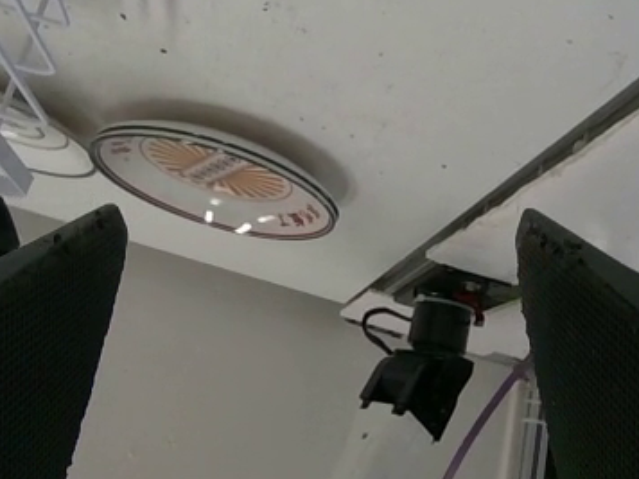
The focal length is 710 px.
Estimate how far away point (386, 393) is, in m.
0.694
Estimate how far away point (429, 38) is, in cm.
34.6
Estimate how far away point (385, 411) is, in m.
0.684
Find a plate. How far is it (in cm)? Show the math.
Position in the image: (210, 178)
Edge pixels: (94, 138), (336, 219)
Apparent size = sqrt((336 - 94)^2 + (219 - 138)^2) = 255 px
True size: about 19.4 cm
Depth = focal length * true size / apparent size = 710 * 19.4 / 255 = 54.0 cm
